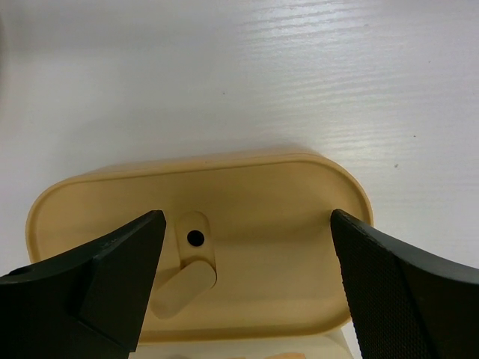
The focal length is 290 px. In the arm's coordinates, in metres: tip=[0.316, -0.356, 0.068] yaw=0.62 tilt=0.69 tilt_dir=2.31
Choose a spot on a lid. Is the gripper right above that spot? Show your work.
Lid: pixel (248, 267)
Where the gripper would land: (245, 216)
Error right in the image ≈ 0.001 m
Error up in the image ≈ -0.029 m
Image right, in the arm's axes = (cos(yaw), sin(yaw)) = (cos(0.62), sin(0.62)) = (0.814, 0.581)
Image up, in the arm's axes = (-sin(yaw), cos(yaw)) = (-0.581, 0.814)
Move = error right × image right + error up × image up = 0.001 × (0.814, 0.581) + (-0.029) × (-0.581, 0.814) = (0.018, -0.023) m
Goal = tip + move = (0.316, -0.356) + (0.018, -0.023) = (0.334, -0.379) m
Distance to move = √(0.018² + (-0.023)²) = 0.029 m
Lined up (within 0.02 m)? 0.029 ≥ 0.02, so no
